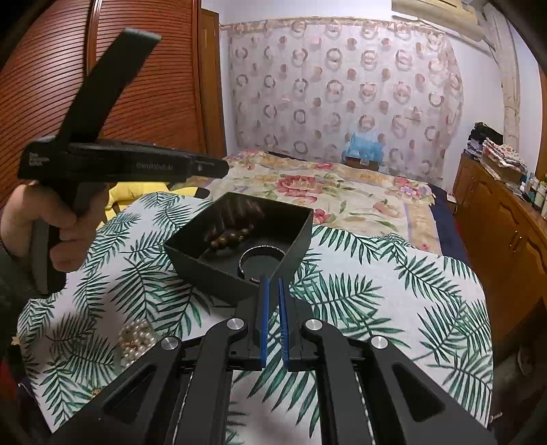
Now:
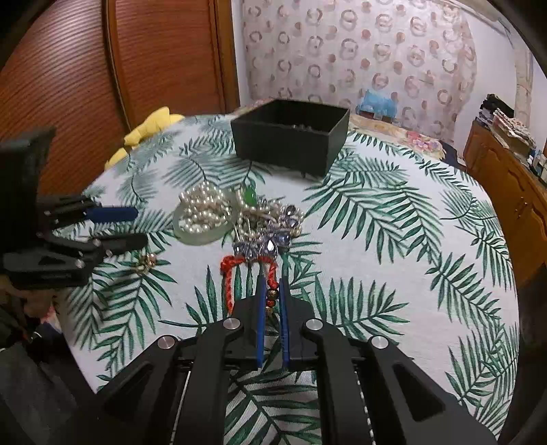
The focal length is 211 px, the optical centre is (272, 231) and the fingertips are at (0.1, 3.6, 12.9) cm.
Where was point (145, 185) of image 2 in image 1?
[95, 298]
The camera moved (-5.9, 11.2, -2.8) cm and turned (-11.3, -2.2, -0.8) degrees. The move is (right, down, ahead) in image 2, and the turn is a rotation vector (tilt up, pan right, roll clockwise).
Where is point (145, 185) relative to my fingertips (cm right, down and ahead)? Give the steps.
Match in image 1: (95, 298)
Lens distortion: too large to triangulate
Depth by eye: about 26.0 cm
Right of the camera: about -18.3 cm
Down from the camera: about -6.5 cm
Offset = (right, down, depth) - fingertips = (-18.3, -6.5, 26.0) - (0.1, 3.6, 12.9) = (-18.4, -10.1, 13.1) cm
Between the fingers? no
